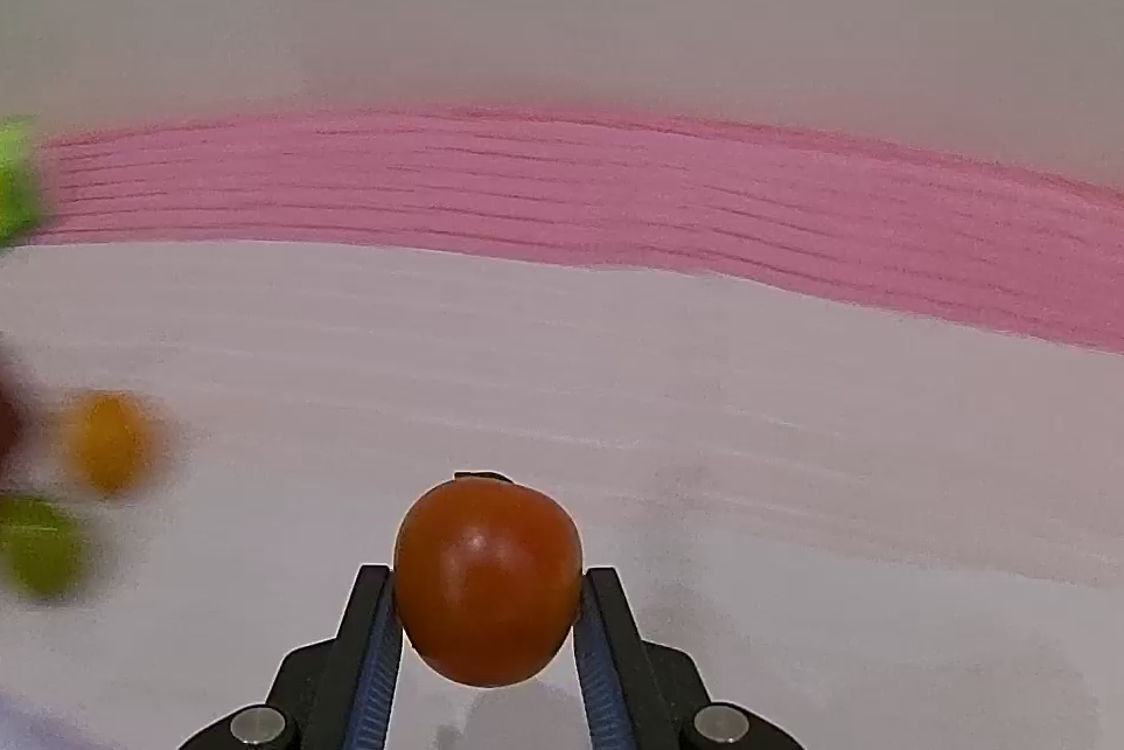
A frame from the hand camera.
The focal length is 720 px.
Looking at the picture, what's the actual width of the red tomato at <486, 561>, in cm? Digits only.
2.9

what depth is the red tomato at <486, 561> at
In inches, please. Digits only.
4.1

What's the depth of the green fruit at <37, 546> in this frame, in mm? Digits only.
201

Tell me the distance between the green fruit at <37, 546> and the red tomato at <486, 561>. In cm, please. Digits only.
17.7

